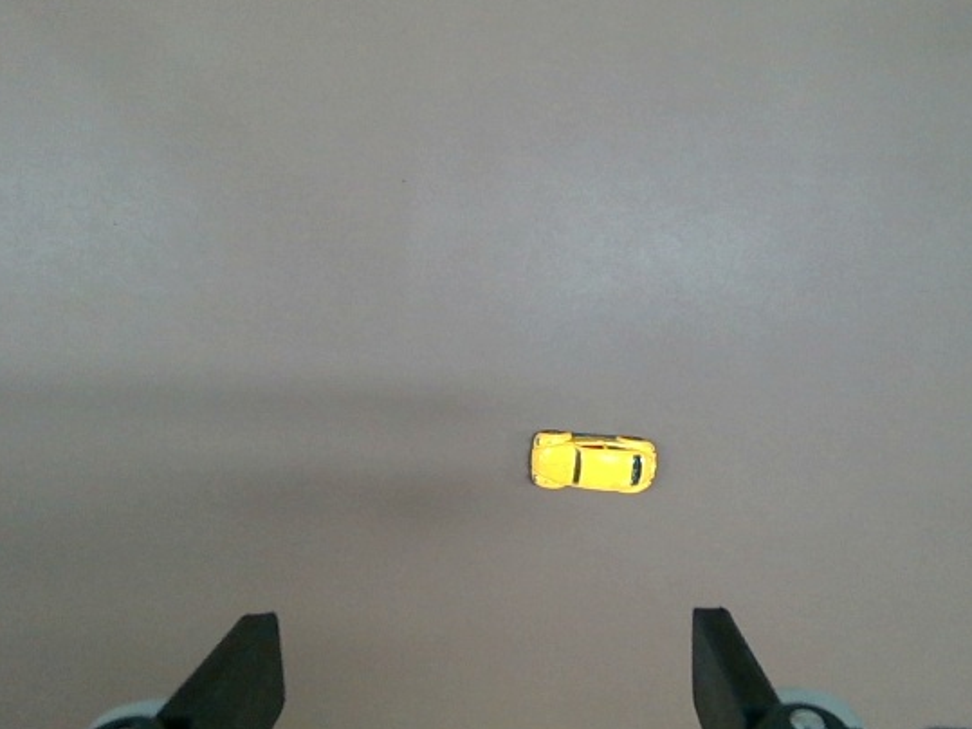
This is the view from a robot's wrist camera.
(1) Determine the physical width of the car seen at 594,462.
1. 0.013 m 2. 0.024 m 3. 0.043 m
Solution: 3
(2) camera to the car seen at 594,462 distance pls
1. 0.578 m 2. 1.239 m
Solution: 1
